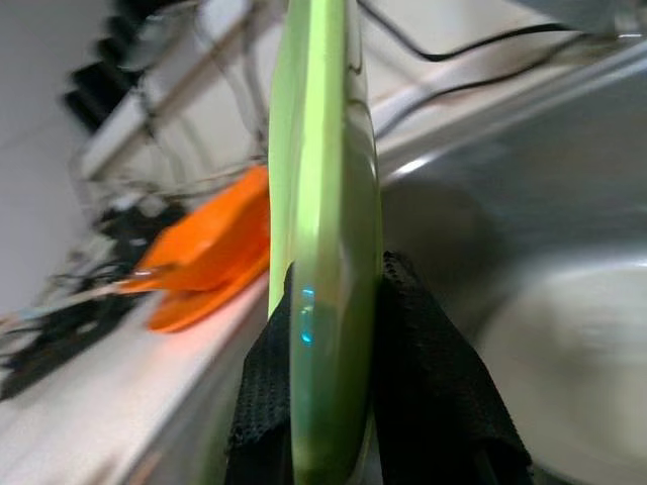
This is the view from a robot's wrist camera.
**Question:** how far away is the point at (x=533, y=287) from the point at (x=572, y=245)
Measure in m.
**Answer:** approx. 0.051m

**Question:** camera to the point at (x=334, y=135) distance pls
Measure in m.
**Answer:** approx. 0.062m

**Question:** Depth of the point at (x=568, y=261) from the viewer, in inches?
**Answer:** approx. 14.3in

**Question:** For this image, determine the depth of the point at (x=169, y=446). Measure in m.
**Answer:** approx. 0.235m

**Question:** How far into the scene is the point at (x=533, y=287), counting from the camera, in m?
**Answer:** approx. 0.377m

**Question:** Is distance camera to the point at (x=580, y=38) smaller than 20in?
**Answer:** yes

